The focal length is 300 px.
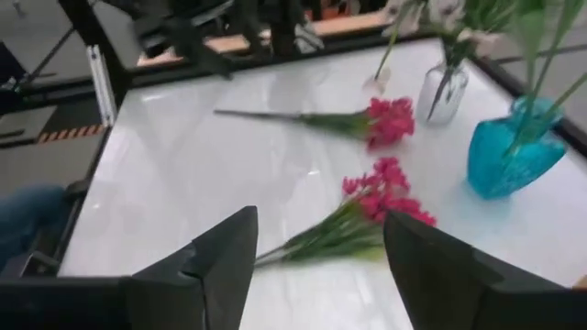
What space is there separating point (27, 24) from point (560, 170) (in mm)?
4605

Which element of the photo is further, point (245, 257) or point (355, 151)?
point (355, 151)

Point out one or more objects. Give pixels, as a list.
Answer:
- clear vase (440, 92)

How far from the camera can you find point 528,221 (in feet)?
1.178

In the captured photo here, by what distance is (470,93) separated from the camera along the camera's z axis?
0.531m

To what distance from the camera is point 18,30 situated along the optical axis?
313.1cm

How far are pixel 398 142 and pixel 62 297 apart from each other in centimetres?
47.3

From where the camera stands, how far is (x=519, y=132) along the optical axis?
1.035 ft

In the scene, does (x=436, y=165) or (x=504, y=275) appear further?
(x=436, y=165)

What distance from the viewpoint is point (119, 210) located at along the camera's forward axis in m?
0.421

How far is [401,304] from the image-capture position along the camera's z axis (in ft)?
1.011

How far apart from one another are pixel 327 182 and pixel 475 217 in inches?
7.54

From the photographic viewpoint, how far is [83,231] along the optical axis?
0.402 meters

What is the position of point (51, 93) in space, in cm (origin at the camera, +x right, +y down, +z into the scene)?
(-52.4, -15.7, 63.4)

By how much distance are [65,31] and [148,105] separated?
346.8cm

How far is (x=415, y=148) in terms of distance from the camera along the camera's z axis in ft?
1.492

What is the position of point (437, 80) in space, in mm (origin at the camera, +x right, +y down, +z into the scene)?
(212, -129, 440)

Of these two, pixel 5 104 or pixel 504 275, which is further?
pixel 5 104
